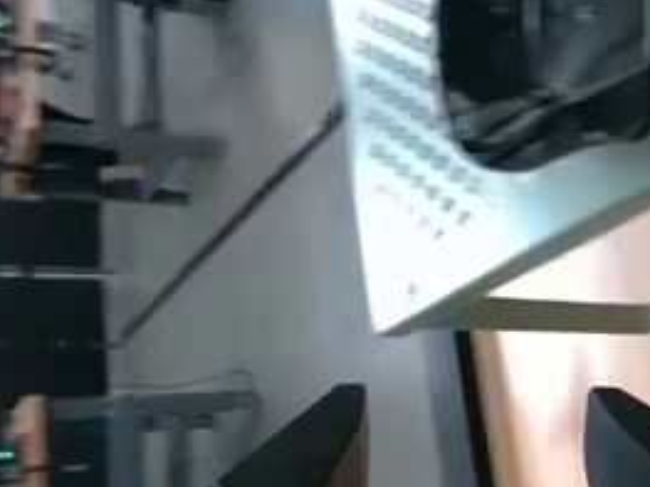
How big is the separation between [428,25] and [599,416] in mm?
230

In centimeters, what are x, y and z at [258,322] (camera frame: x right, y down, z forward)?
(-24.4, 30.3, 308.0)

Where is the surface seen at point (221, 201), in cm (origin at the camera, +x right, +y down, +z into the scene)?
(-42.4, -17.2, 346.1)

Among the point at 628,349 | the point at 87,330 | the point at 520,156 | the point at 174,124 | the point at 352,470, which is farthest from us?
the point at 87,330

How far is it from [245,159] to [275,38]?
0.496 m

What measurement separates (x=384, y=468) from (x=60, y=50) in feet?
7.790

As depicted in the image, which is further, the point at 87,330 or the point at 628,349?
the point at 87,330

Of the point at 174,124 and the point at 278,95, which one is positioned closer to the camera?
the point at 278,95

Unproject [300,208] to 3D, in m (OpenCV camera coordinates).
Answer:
(-0.075, -0.115, 2.778)

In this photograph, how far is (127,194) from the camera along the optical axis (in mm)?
3696

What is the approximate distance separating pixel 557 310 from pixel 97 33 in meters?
3.535

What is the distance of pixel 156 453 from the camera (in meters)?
3.167

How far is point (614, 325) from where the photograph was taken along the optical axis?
0.374 metres

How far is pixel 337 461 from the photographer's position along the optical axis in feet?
0.259

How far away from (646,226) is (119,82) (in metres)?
3.399

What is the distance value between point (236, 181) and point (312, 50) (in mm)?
802

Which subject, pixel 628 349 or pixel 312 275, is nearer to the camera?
pixel 628 349

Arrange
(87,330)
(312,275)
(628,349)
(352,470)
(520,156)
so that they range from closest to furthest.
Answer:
(352,470)
(520,156)
(628,349)
(312,275)
(87,330)

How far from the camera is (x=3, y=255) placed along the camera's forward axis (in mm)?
4521

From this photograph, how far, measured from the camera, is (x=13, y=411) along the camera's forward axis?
284.8 centimetres

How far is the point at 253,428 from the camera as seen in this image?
3082 mm

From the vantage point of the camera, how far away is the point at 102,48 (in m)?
3.585

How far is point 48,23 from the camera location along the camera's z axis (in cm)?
362.6
